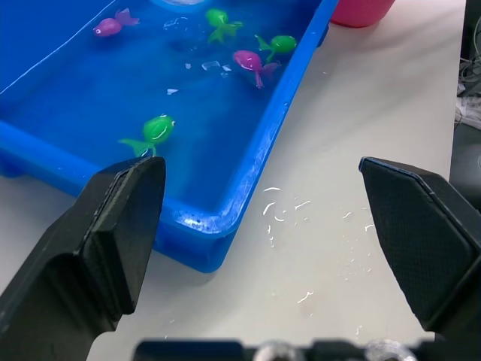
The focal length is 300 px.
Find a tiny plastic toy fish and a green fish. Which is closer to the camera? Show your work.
Tiny plastic toy fish: at (282, 44), depth ≈ 26.0 cm
Green fish: at (158, 129), depth ≈ 20.3 cm
Comparison: 20.3 < 26.0
Closer: green fish
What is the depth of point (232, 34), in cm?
26.4
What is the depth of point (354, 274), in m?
0.192
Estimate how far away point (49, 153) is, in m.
0.118
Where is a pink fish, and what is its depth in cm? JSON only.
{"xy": [109, 26], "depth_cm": 23.8}
